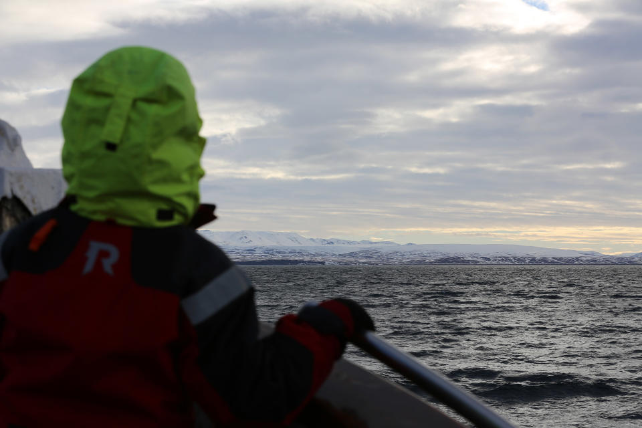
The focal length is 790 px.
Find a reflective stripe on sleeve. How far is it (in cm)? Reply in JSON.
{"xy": [215, 295], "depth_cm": 133.7}
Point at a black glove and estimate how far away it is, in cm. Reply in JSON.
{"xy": [337, 317], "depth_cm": 150.1}
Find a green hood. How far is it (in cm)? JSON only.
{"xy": [133, 140], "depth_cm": 133.8}
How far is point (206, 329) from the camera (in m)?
1.33
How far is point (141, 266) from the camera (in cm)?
132.6
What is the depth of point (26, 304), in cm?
131.8
